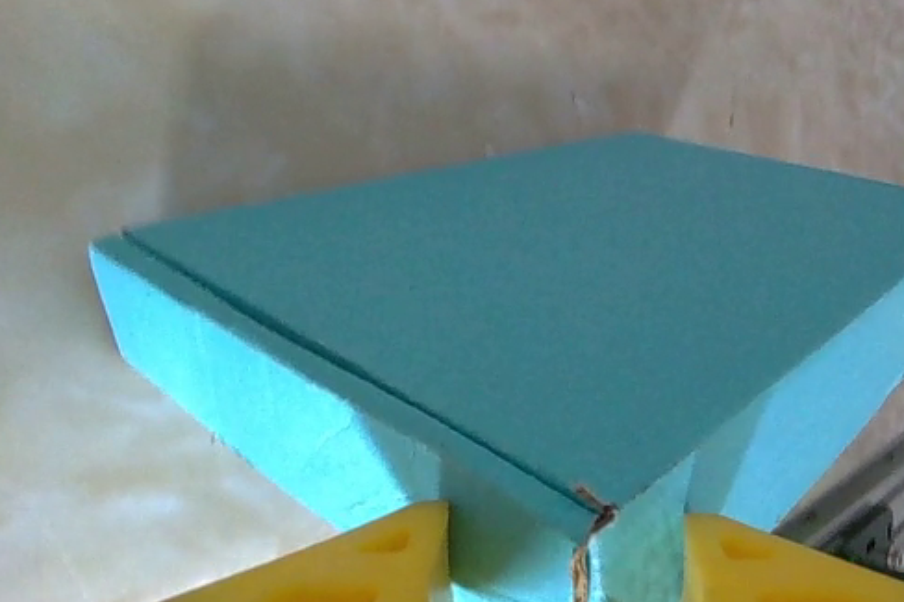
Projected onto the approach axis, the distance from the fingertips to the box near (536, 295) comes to 49mm.
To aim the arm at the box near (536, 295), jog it 6mm to the left and 11mm up.
